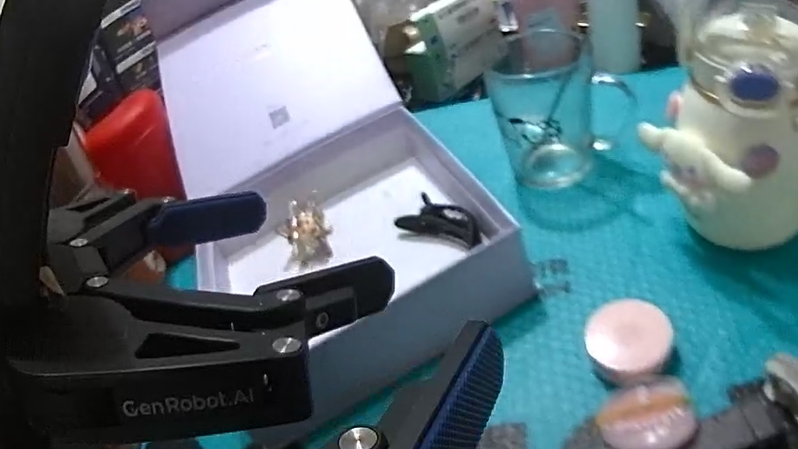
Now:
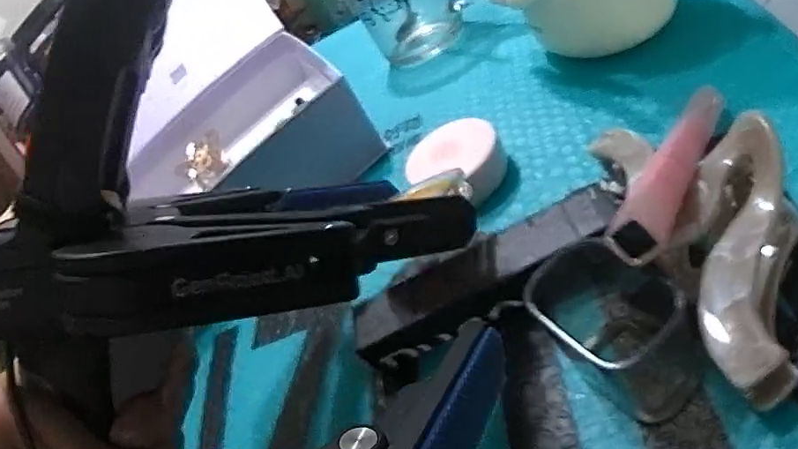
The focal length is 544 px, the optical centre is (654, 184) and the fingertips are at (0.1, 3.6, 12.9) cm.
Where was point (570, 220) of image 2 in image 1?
[749, 424]
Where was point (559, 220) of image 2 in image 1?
[740, 421]
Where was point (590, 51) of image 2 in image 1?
[735, 245]
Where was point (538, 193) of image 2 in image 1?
[709, 385]
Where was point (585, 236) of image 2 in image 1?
[761, 440]
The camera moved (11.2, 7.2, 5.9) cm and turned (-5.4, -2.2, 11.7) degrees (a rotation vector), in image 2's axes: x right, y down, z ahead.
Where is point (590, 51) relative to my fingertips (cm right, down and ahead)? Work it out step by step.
Match in image 1: (735, 245)
Lens distortion: small
With the camera's turn undone = (735, 245) rotated by (5.4, 2.2, -11.7) degrees = (761, 174)
Disparity in x = 761 - 590 = 171 px
Pixels from centre = 761 - 654 = 107 px
Depth = (focal length × move right - pixels from centre × move ahead) / disparity = (544 × 11.2 - 107 × 5.9) / 171 = (6092.8 - 631.3) / 171 = 5461.5 / 171 = 31.9 cm
Right of the camera ≈ -3.8 cm
Down from the camera ≈ -8.0 cm
Offset = (right, down, depth) - fingertips = (-3.8, -8.0, 31.9) - (0.1, 3.6, 12.9) = (-3.9, -11.6, 19.0) cm
Would the fingertips close on that exact spot? no
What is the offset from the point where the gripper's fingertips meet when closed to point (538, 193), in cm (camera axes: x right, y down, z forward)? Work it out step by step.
Match in image 1: (709, 385)
Lens distortion: small
With the camera's turn undone = (709, 385) rotated by (5.4, 2.2, -11.7) degrees = (762, 313)
Disparity in x = 762 - 538 = 224 px
Pixels from centre = 762 - 654 = 108 px
Depth = (focal length × move right - pixels from centre × move ahead) / disparity = (544 × 11.2 - 108 × 5.9) / 224 = (6092.8 - 637.2) / 224 = 5455.6 / 224 = 24.4 cm
Right of the camera = (x - centre x) × depth / focal length = (538 - 654) × 24.4 / 544 = -5.2 cm
Down from the camera = (y - centre y) × depth / focal length = (193 - 184) × 24.4 / 544 = 0.4 cm
Offset = (right, down, depth) - fingertips = (-5.2, 0.4, 24.4) - (0.1, 3.6, 12.9) = (-5.3, -3.2, 11.5) cm
Would the fingertips close on that exact spot? no
